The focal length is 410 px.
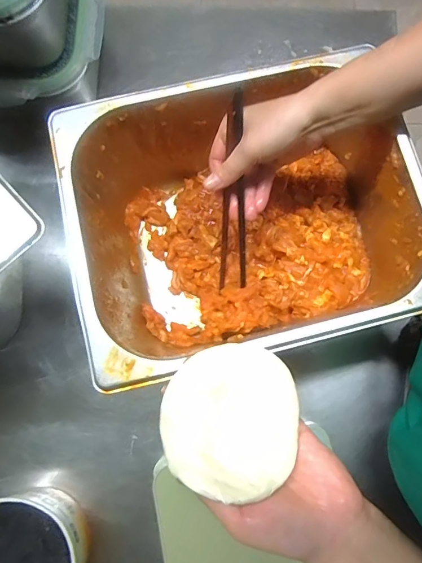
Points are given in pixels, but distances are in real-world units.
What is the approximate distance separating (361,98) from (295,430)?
27.2 centimetres

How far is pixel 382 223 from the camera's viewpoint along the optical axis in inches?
16.74

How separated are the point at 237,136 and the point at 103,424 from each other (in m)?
0.344

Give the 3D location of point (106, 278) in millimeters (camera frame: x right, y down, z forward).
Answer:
(-97, -3, 399)

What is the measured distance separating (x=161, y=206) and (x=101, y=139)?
12.7 cm

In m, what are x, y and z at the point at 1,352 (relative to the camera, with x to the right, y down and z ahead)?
(-0.239, 0.081, 0.500)

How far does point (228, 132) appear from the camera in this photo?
384mm

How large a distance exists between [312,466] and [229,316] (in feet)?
0.543

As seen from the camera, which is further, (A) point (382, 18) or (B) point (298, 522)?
(A) point (382, 18)

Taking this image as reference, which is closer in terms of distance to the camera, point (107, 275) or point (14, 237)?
point (14, 237)

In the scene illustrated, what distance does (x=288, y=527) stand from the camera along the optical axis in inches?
10.52

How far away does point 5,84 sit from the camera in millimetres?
461

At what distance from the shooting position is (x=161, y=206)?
522 mm

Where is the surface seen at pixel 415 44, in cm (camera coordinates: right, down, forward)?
(15.5, -17.9, 29.7)

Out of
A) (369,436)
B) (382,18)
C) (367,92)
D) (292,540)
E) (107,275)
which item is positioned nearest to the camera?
(292,540)

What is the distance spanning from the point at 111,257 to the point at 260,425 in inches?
8.94

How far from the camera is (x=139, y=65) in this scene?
22.50 inches

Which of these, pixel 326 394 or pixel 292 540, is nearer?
pixel 292 540

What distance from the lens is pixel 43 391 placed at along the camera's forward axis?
0.489 m

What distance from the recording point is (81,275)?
1.199 feet

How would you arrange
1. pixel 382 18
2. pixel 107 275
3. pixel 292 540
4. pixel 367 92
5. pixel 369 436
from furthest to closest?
pixel 382 18
pixel 369 436
pixel 107 275
pixel 367 92
pixel 292 540

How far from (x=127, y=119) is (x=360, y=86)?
217 millimetres

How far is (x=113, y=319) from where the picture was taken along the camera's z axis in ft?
1.244
